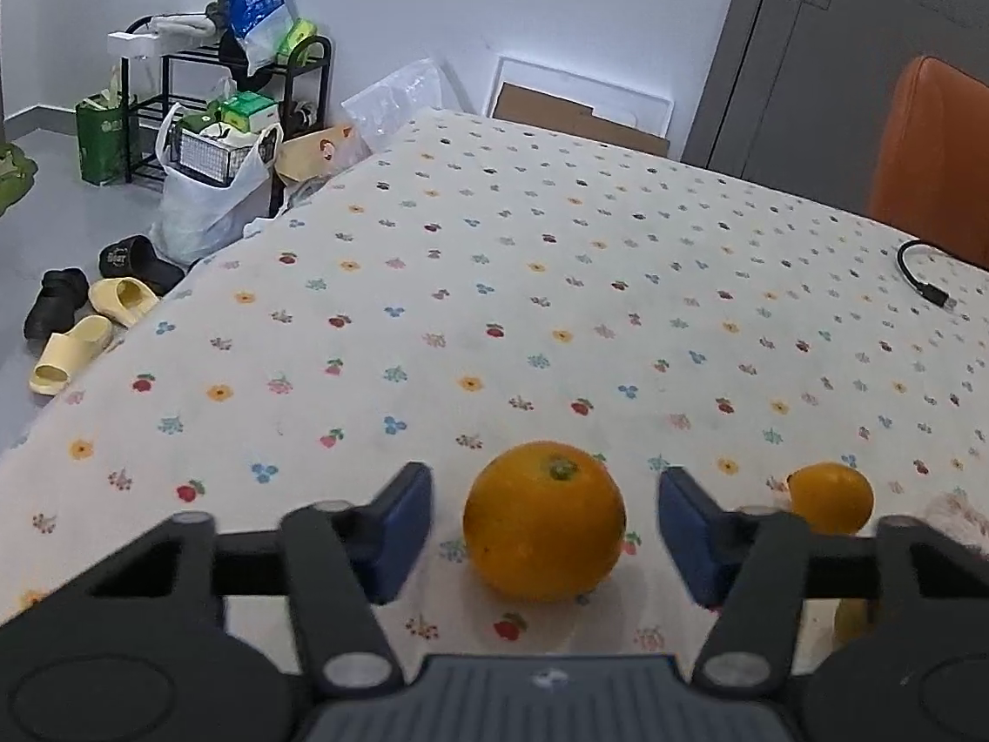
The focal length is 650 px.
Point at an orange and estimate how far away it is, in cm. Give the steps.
Pixel: (543, 514)
Endpoints: (463, 521), (625, 521)
Apparent size = 625 − 463 = 162 px
True size ≈ 3.6 cm
Depth = focal length × true size ÷ apparent size = 650 × 3.6 ÷ 162 = 14.4 cm
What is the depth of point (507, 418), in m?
0.203
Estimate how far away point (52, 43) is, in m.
1.657
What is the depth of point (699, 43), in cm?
149.1
